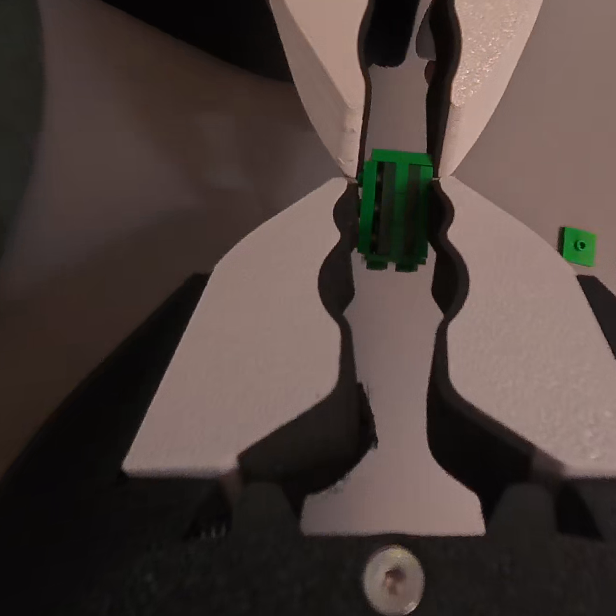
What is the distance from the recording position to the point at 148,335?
3.51 inches

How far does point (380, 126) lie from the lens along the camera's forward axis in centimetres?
22.2

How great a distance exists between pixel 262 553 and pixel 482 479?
33 mm

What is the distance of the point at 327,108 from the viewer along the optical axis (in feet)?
0.397

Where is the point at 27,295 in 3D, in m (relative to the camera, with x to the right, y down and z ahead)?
(-0.099, -0.008, 0.208)

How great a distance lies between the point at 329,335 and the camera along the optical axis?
8.4cm

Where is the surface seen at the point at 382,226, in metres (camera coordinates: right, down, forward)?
(0.019, -0.021, 0.127)

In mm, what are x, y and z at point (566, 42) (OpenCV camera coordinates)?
(136, -139, 232)

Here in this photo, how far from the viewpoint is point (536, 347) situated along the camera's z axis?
0.077 meters

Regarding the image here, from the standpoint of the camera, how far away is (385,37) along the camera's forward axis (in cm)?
21.1

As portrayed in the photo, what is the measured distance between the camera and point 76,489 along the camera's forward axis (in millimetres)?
71

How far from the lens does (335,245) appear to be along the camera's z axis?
0.102 metres

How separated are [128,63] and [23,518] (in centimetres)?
20.1

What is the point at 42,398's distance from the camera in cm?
20.5
